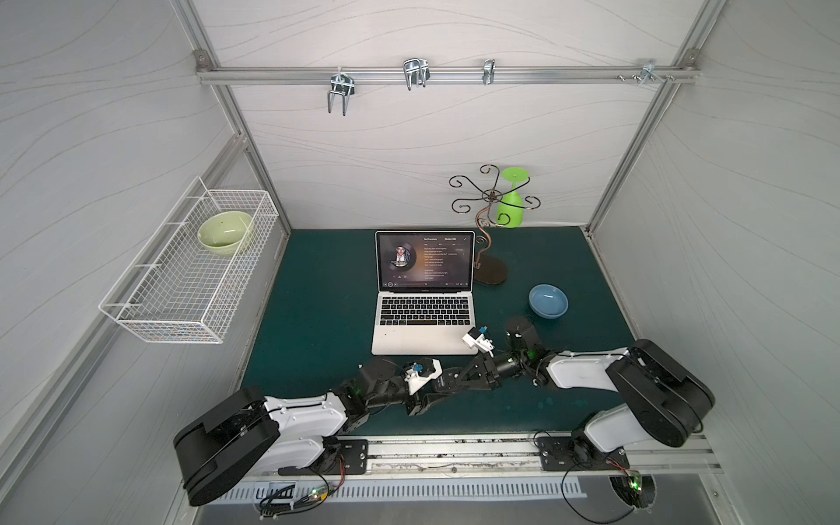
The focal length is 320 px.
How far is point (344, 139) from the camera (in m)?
0.987
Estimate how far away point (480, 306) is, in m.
1.034
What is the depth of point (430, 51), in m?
0.810
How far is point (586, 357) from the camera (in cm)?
58.2
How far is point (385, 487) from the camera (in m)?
0.715
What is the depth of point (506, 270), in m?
1.099
